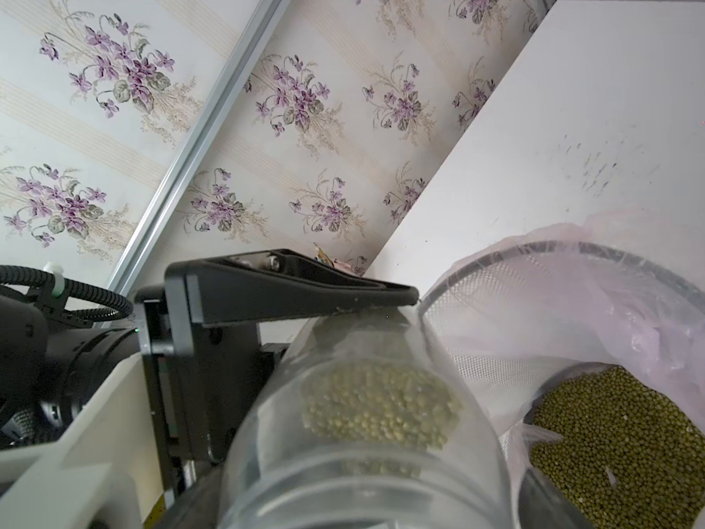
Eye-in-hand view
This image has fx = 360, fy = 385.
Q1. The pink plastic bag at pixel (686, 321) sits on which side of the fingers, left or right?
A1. right

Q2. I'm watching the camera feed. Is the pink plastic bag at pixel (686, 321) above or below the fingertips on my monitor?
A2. above

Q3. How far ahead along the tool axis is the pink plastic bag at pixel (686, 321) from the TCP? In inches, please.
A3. 3.8

